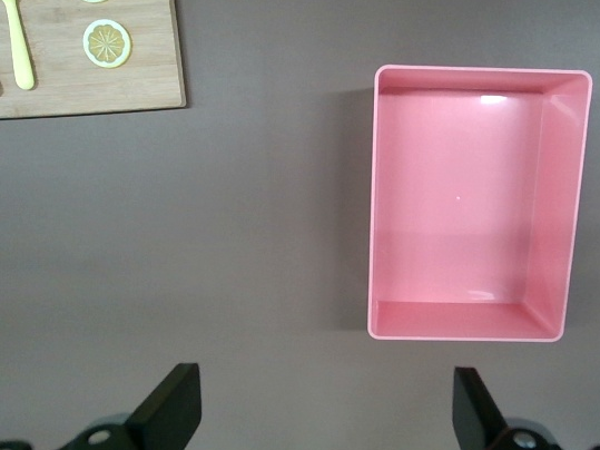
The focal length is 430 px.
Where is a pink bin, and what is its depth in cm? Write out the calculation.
Location: (479, 146)
Edge pixels: (372, 201), (577, 207)
Span in the image = √((577 − 372)² + (207 − 201)²) = 205 px
True span ≈ 25.5 cm
Distance = focal length × true span / span in the image = 430 × 25.5 / 205 = 53.5 cm
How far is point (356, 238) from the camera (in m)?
0.605
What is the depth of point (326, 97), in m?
0.570
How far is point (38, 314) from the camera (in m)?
0.624
